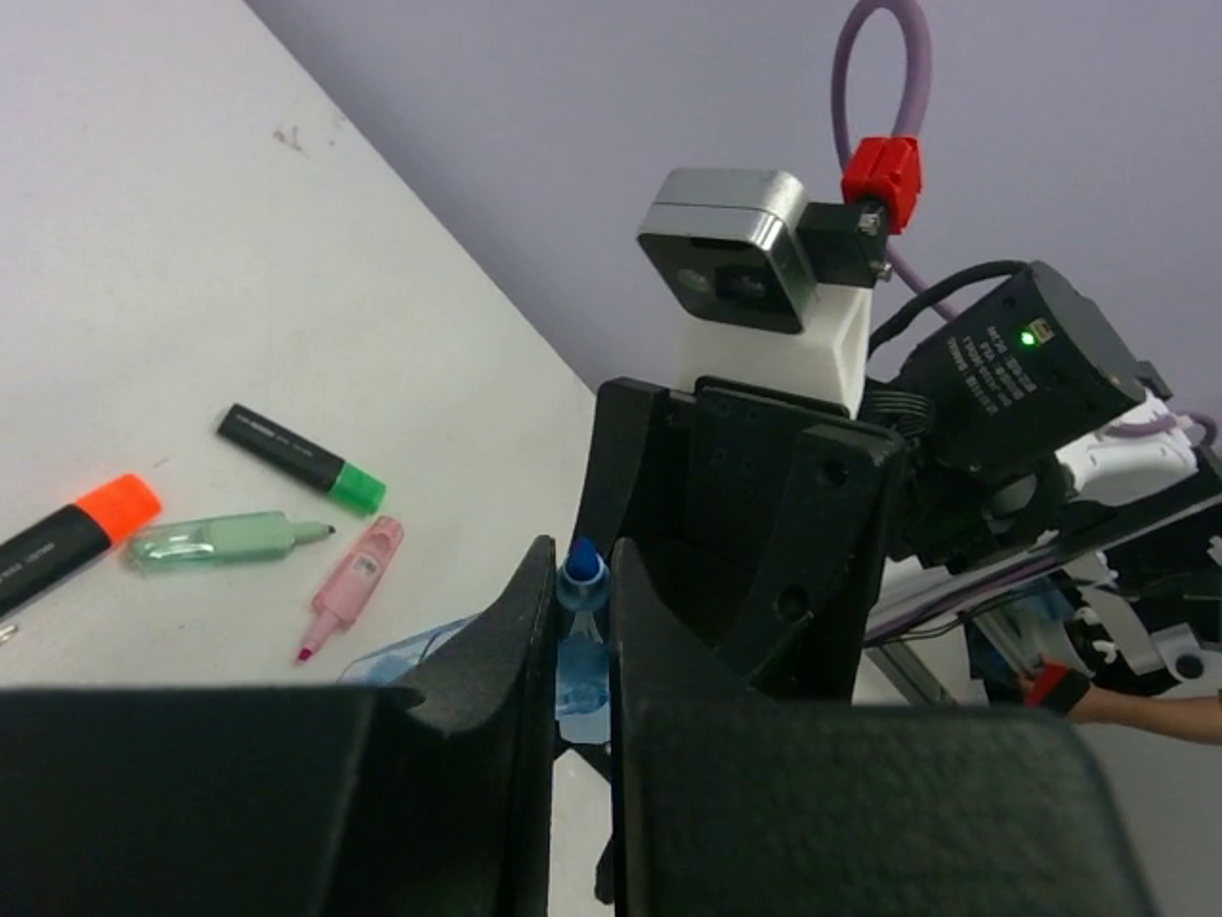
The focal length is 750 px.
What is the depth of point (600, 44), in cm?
64.6
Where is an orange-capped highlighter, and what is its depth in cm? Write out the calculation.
Pixel: (58, 545)
Endpoints: (53, 515), (84, 565)
Apparent span = sqrt((84 - 53)^2 + (565 - 515)^2) = 59 px
Actual span ≈ 2.7 cm
Distance = focal length * actual span / apparent span = 750 * 2.7 / 59 = 34.3 cm
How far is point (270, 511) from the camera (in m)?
0.437
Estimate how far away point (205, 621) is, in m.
0.378
